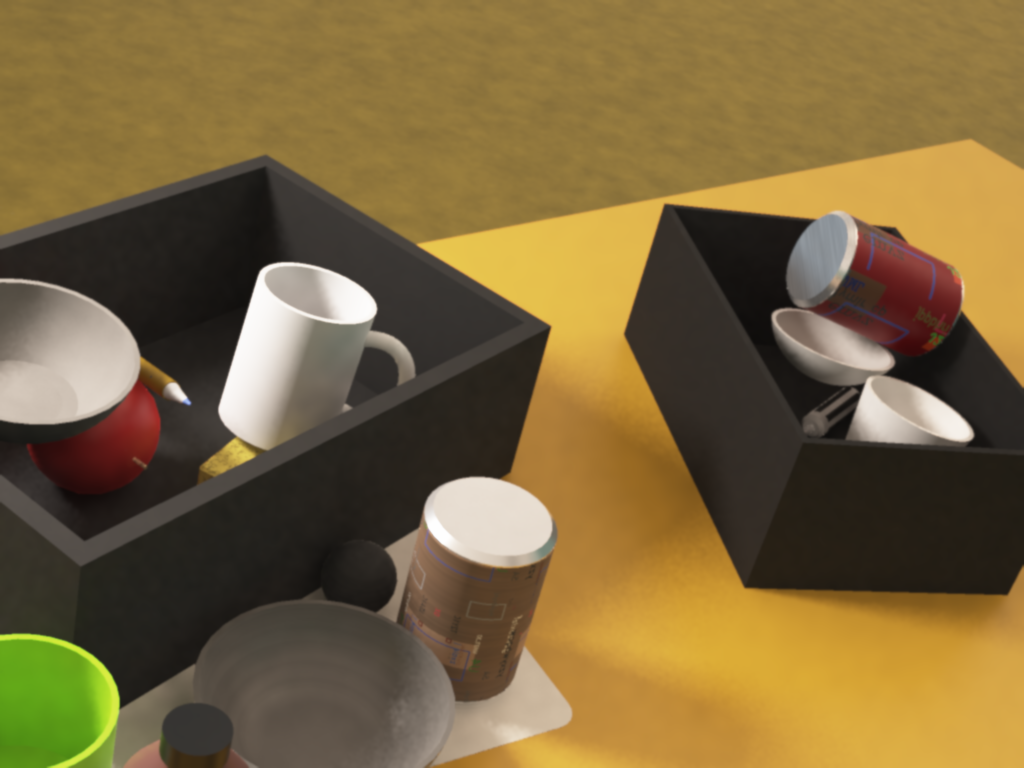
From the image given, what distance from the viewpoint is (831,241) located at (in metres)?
1.130

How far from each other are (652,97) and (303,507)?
8.778 ft

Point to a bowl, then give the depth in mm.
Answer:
[326,688], 878 mm

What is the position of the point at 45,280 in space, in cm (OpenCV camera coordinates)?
(-29.2, -6.5, 100.0)

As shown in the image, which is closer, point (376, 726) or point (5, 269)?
point (376, 726)

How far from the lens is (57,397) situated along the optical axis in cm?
91.8

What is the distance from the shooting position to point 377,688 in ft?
2.880

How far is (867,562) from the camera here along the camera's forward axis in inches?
41.46

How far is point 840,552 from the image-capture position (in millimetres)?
1042

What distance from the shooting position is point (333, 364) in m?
0.943

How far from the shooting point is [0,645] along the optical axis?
2.485ft

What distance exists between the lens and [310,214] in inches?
43.62

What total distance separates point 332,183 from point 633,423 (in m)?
1.698

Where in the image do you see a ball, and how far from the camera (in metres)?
(359, 575), 0.910 metres

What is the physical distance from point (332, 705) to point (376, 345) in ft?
0.718

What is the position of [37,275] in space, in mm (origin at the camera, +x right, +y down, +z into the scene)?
(-295, -67, 992)

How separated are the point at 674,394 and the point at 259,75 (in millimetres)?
2092

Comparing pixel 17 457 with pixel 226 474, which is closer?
pixel 226 474

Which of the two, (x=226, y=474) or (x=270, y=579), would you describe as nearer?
(x=226, y=474)
